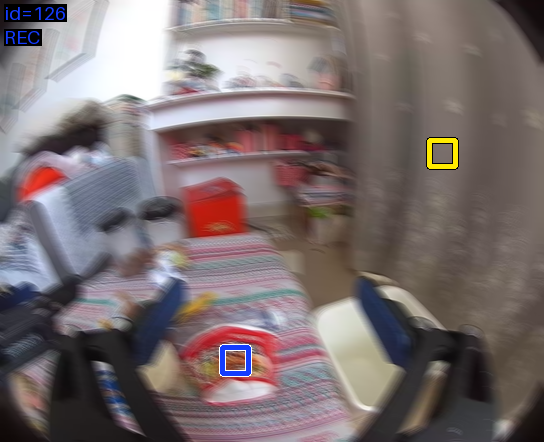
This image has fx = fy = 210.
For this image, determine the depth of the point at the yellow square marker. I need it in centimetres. 36.0
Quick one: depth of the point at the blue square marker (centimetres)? 20.0
